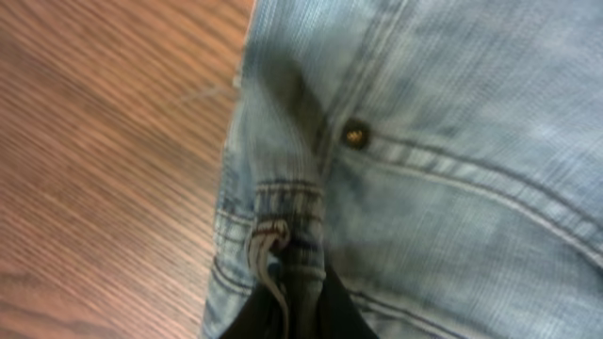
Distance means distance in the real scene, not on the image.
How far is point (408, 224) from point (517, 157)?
45mm

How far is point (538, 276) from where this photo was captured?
113 mm

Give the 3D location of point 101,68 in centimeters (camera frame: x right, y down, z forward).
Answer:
(-7.9, -4.0, 12.1)

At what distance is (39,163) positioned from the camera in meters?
0.130

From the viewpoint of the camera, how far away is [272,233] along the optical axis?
0.310 feet

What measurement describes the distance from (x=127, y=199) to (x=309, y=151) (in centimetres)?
8.0

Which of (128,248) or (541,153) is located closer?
(541,153)

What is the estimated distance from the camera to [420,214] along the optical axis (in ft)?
0.373

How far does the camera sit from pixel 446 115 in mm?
107

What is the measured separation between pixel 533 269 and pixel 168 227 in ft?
0.472

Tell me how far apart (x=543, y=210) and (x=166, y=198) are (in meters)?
0.145

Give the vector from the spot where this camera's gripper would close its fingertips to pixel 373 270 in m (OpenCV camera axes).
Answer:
(0.029, 0.005, 0.023)

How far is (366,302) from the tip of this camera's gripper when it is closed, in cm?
4.2

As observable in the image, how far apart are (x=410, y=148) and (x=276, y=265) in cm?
6.3

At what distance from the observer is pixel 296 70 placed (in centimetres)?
11.1

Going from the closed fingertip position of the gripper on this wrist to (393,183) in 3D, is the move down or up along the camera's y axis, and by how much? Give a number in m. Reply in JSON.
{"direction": "up", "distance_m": 0.029}

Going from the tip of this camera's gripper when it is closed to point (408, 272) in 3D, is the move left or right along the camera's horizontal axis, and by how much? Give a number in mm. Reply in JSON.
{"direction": "right", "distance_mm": 42}

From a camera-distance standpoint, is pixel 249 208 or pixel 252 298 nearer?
pixel 252 298

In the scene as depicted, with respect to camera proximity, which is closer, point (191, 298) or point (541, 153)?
point (541, 153)

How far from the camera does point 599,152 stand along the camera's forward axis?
0.344ft

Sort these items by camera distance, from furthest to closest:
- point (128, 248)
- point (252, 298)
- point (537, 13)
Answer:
point (128, 248) > point (537, 13) > point (252, 298)

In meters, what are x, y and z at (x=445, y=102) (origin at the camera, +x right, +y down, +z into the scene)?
(0.051, -0.023, 0.106)

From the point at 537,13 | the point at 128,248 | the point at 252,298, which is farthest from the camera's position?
the point at 128,248

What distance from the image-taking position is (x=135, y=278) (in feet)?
0.440

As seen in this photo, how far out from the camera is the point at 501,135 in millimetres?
107

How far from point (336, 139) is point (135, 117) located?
3.19 inches

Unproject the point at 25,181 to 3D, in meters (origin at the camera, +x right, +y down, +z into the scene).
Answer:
(-0.119, 0.006, 0.132)
